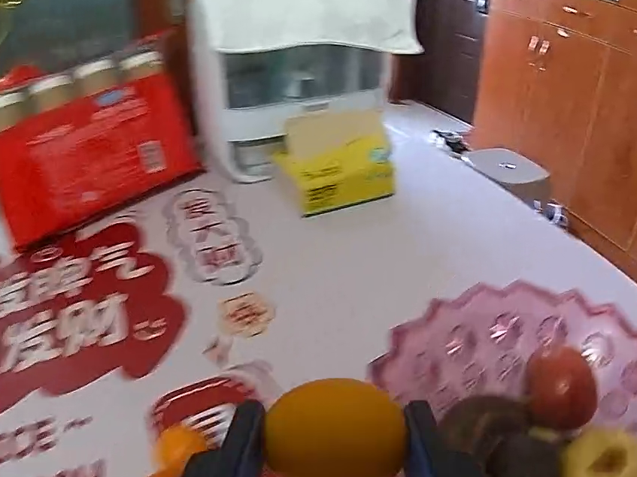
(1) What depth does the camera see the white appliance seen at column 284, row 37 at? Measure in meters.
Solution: ~0.479 m
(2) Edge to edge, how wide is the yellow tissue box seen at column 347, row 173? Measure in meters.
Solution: ~0.147 m
